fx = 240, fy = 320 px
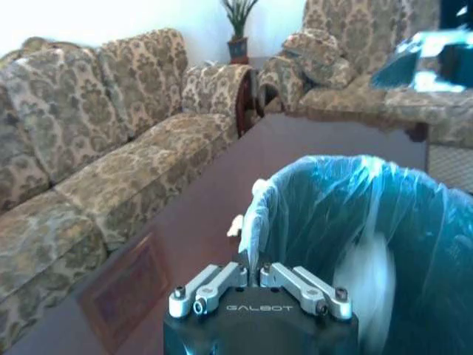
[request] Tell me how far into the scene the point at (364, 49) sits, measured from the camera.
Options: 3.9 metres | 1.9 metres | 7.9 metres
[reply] 1.9 metres
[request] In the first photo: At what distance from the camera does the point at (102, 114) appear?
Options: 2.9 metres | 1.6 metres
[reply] 1.6 metres
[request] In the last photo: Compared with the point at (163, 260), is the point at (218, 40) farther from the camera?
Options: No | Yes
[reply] Yes
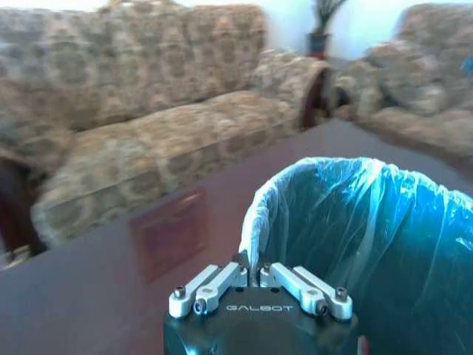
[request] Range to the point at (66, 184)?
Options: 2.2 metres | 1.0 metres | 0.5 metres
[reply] 1.0 metres
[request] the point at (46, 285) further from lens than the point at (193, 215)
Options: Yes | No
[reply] No
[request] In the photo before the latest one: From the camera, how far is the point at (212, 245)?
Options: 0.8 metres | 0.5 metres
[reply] 0.8 metres
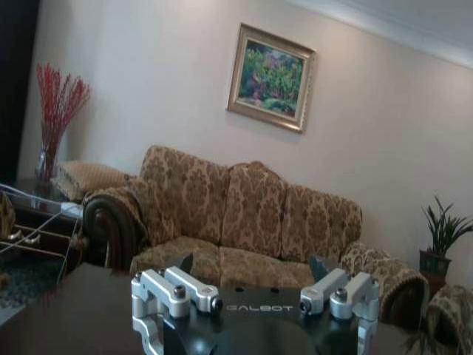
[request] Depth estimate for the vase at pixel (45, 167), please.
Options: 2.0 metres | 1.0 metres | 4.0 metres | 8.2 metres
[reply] 2.0 metres
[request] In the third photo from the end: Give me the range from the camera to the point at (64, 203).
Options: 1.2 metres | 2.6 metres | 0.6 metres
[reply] 1.2 metres
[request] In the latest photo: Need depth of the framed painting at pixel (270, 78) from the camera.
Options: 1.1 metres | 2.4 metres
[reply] 2.4 metres
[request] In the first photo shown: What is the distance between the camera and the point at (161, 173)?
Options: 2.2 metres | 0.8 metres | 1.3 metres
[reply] 1.3 metres
